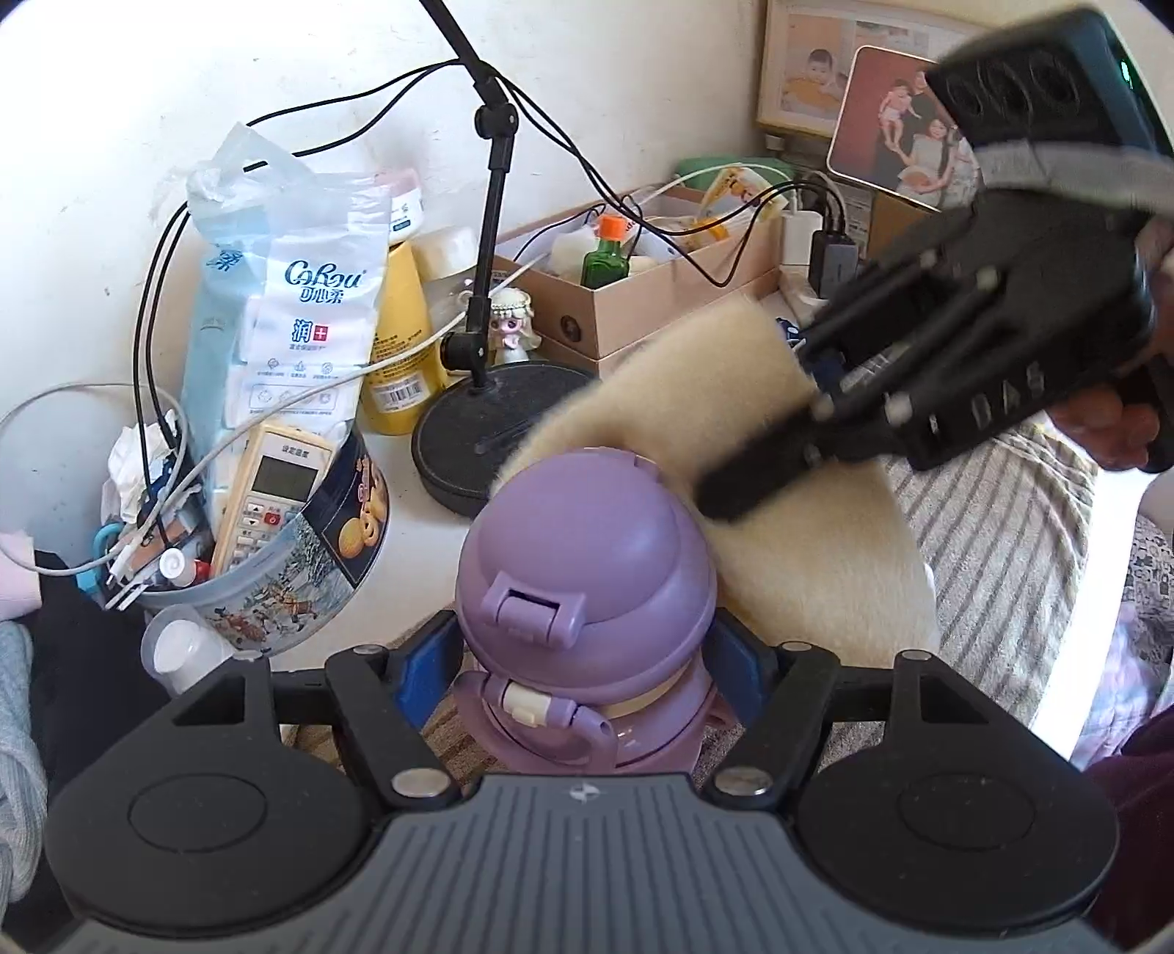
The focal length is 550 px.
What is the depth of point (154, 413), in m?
0.307
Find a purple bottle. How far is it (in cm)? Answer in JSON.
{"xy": [585, 577], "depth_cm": 12.0}
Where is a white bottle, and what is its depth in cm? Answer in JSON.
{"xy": [446, 256], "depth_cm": 44.4}
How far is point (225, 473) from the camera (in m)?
0.272
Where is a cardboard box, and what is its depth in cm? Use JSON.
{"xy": [596, 323], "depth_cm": 43.3}
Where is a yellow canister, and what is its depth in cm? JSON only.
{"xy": [397, 392], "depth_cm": 43.6}
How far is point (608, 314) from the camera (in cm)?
43.4
